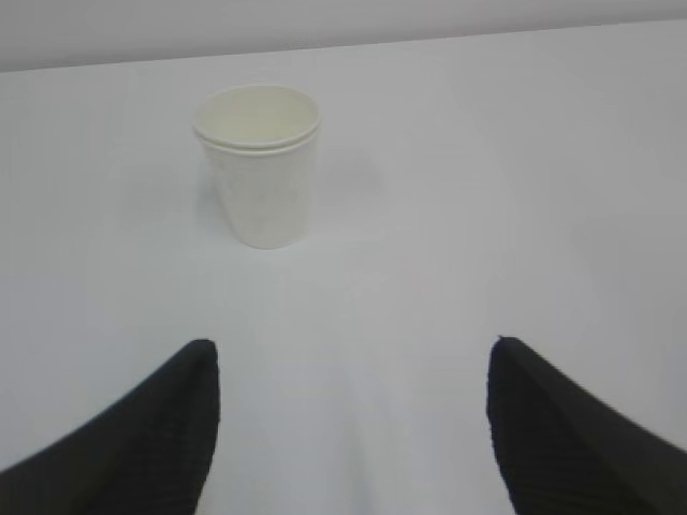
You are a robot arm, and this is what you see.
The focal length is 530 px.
Depth-wise, how much farther is the spot at pixel (188, 196) than the spot at pixel (498, 393)? Report lengths in millimeters.
=> Estimated 277 millimeters.
Range to the spot at pixel (482, 142)? Report lengths in millimeters.
=> Estimated at 437 millimeters.
I need to know: is the cup @ (258, 166) nearer the camera than the spot at pixel (546, 146) is?
=> yes
